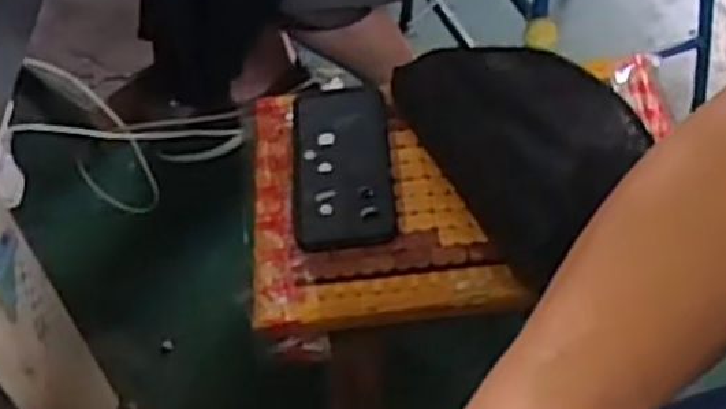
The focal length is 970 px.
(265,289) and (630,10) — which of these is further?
(630,10)

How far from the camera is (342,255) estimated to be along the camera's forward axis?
747mm

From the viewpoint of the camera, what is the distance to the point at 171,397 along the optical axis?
1224mm

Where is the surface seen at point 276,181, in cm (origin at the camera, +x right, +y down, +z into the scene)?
(-7.2, -2.0, 80.9)

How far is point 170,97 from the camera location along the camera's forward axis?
4.961 ft

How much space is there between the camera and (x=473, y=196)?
0.73 m

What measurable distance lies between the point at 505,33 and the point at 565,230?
1.08 meters

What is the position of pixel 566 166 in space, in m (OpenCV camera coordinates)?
(0.152, -0.029, 0.727)

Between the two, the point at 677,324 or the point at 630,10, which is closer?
the point at 677,324

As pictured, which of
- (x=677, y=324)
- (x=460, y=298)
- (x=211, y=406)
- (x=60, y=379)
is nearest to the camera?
(x=677, y=324)

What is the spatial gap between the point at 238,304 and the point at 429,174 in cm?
55.4

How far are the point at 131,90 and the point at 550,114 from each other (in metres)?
0.91

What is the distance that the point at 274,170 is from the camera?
820 millimetres

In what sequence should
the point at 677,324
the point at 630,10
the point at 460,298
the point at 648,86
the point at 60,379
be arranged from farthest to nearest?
the point at 630,10 > the point at 60,379 > the point at 648,86 > the point at 460,298 > the point at 677,324

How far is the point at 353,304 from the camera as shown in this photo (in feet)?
2.38

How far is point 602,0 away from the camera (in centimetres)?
160.8

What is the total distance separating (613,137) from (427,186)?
15.0 cm

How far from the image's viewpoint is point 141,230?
1.38 meters

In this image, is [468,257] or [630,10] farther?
[630,10]

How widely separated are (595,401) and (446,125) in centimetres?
37.9

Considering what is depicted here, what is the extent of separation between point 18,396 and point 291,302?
392 mm

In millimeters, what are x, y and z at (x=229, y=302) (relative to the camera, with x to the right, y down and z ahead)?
(-177, 130, 1281)

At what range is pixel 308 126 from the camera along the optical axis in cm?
82.6
